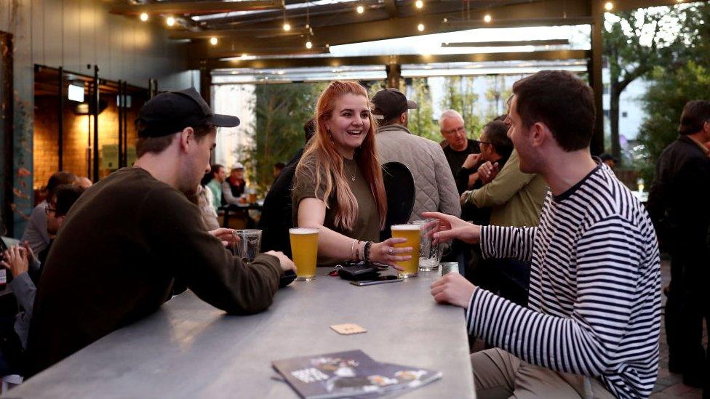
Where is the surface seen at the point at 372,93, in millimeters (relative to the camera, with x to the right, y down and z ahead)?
(101, -630, 4328)

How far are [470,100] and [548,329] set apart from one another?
1038 centimetres

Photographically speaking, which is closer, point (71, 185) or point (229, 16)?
point (71, 185)

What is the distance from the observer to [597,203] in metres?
1.75

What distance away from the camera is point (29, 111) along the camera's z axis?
8.35 meters

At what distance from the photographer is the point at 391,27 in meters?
12.2

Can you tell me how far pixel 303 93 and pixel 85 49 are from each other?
155 inches

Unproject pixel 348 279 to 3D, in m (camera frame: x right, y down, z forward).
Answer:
(-0.02, 0.26, 2.34)

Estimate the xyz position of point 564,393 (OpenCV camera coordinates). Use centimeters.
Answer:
(52, 48, 182)

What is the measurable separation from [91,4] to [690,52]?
10830 millimetres

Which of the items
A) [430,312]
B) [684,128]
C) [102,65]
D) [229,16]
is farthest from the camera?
[229,16]

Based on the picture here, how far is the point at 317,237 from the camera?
2.34 metres

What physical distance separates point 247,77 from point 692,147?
31.1 ft

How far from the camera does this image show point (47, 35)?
351 inches

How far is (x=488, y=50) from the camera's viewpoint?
1166cm

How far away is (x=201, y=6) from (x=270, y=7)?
31.7 inches

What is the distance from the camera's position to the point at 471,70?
39.1ft

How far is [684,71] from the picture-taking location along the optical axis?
42.3 ft

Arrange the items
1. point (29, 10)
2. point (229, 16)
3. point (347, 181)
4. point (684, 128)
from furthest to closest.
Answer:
point (229, 16)
point (29, 10)
point (684, 128)
point (347, 181)

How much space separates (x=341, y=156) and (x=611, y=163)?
24.1ft

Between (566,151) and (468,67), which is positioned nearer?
(566,151)

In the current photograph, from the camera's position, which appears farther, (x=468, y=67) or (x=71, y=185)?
(x=468, y=67)

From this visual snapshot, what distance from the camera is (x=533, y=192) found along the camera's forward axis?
417cm
